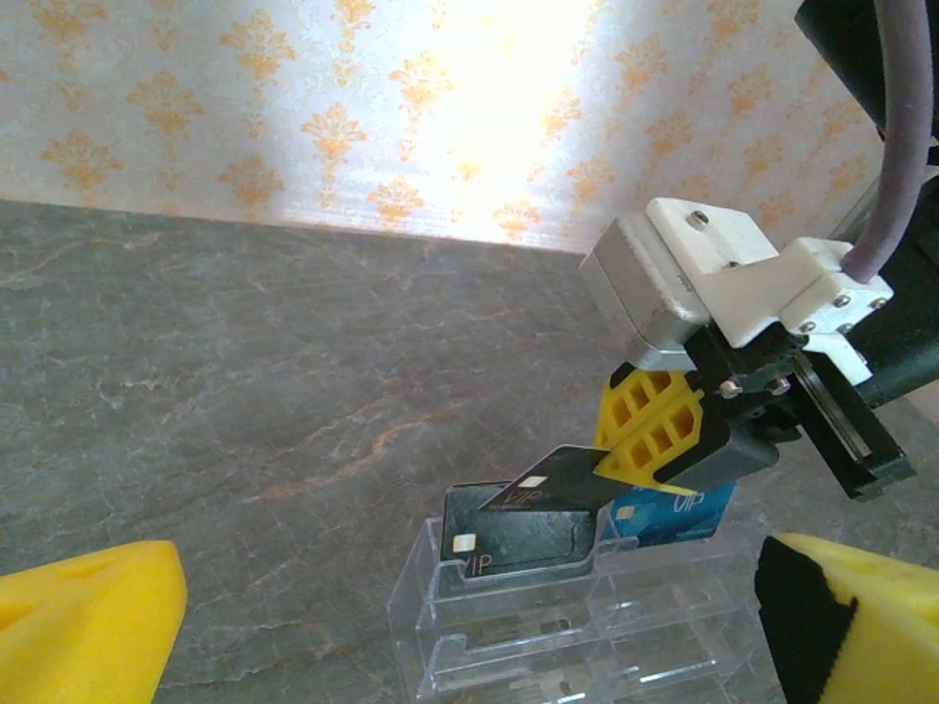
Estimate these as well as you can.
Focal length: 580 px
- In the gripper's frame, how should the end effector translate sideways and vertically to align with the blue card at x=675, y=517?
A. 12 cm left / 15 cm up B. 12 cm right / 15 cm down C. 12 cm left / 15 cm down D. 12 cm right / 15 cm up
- B
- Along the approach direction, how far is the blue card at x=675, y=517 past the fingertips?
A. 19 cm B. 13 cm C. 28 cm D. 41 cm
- A
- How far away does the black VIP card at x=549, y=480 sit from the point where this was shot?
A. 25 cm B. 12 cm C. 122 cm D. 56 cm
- A
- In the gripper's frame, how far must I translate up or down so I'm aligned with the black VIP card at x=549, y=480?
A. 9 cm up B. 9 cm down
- B
